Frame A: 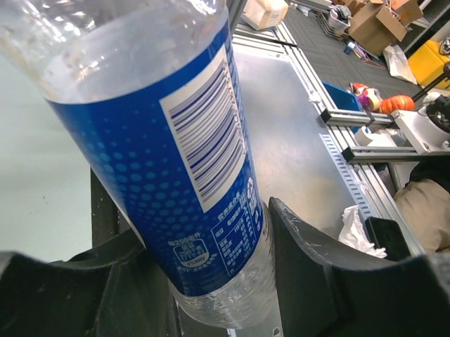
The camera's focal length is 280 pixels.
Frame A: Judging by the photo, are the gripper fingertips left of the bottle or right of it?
right

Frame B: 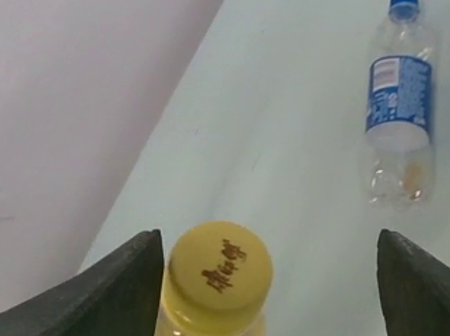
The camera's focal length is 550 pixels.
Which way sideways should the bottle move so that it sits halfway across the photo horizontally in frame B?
left

